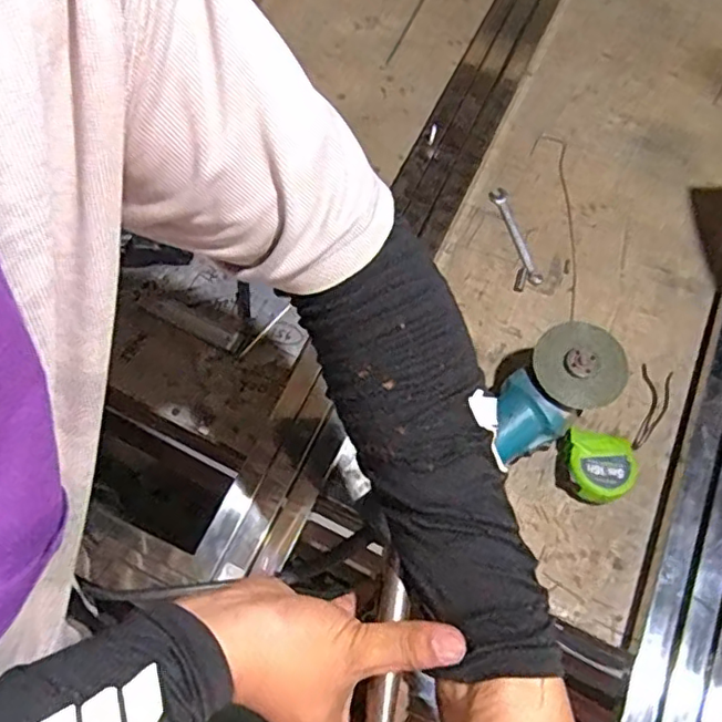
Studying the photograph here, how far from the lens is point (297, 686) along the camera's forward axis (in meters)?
0.347

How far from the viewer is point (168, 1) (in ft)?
0.852

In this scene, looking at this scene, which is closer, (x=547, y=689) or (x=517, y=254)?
(x=547, y=689)

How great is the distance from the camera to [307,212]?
1.115 ft

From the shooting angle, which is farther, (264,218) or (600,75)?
(600,75)

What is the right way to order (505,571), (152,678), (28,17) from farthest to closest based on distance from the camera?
(505,571) → (152,678) → (28,17)

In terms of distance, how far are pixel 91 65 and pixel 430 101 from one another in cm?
64.6

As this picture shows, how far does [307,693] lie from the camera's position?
349 mm

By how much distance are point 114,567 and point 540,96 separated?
0.747 meters

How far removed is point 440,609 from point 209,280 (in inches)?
18.48

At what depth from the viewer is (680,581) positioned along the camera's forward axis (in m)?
0.579

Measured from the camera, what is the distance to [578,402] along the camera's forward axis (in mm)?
597

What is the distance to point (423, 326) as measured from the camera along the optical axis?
1.226ft

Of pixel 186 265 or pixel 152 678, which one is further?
pixel 186 265

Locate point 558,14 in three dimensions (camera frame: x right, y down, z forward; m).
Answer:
(0.268, -0.469, 0.884)

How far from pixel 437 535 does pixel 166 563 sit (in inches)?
12.47

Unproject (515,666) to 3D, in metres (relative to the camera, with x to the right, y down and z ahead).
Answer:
(0.082, 0.162, 0.346)

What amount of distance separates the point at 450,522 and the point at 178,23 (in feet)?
0.913

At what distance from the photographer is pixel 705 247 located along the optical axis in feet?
2.517

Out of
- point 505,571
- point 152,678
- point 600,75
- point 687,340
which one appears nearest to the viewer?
point 152,678

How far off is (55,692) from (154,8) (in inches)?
11.86

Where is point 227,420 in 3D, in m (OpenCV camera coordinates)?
(-0.138, 0.061, 0.673)

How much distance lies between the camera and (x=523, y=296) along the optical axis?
2.427ft
